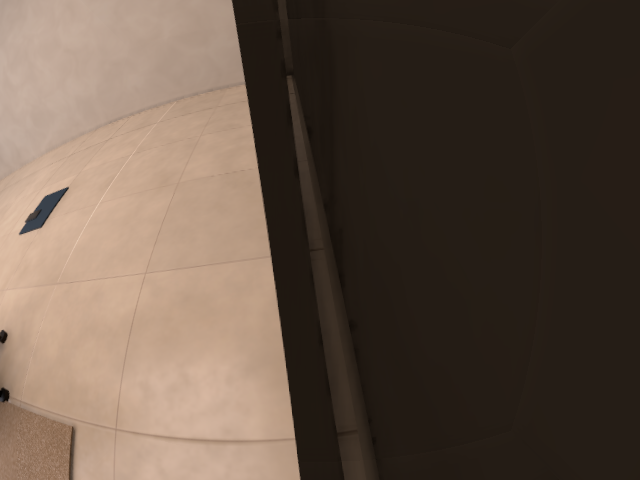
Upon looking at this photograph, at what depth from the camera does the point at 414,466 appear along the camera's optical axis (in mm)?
230

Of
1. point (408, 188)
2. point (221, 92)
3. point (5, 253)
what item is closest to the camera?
point (408, 188)

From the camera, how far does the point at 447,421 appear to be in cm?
15.7

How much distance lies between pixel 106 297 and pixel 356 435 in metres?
1.01

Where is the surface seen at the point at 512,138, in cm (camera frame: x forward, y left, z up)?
(8.1, -7.0, 3.7)

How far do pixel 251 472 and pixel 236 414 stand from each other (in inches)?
6.35

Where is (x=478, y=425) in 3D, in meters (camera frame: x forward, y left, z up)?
(0.116, -0.088, -0.103)

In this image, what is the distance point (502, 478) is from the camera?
0.08 metres

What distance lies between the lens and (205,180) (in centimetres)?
135.0

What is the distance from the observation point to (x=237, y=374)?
0.69m

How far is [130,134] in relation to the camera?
2086mm

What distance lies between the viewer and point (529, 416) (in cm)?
7.6

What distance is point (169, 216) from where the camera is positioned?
46.31 inches

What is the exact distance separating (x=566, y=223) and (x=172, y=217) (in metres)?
1.34

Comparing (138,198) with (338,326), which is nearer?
(338,326)

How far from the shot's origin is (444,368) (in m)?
0.16

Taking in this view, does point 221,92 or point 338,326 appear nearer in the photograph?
point 338,326

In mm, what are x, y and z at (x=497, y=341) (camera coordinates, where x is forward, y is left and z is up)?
(105, -80, -46)

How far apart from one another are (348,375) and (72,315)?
3.615 feet

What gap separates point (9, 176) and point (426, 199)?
5.49 meters

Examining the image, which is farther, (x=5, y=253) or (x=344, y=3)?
(x=5, y=253)

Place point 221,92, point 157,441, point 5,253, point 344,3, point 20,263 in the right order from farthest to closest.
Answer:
point 221,92, point 5,253, point 20,263, point 157,441, point 344,3

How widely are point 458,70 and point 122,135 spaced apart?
2961 mm
